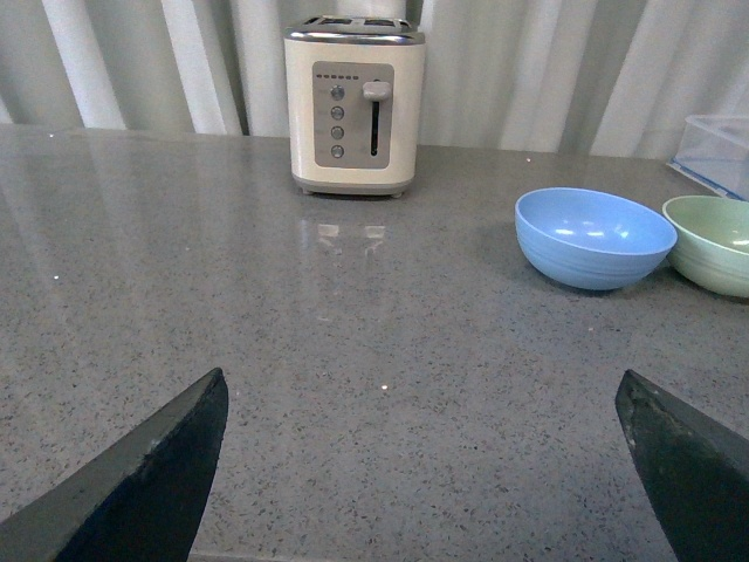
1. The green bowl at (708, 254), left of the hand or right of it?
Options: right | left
right
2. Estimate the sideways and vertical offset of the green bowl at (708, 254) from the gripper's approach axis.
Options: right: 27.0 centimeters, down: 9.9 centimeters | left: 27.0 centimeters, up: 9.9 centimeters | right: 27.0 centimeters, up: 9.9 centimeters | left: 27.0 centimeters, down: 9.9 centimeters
right: 27.0 centimeters, down: 9.9 centimeters
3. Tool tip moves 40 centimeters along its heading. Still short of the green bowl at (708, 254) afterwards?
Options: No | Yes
No
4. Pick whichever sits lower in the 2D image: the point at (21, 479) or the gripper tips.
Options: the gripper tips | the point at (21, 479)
the point at (21, 479)
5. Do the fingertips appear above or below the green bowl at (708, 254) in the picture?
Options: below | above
below
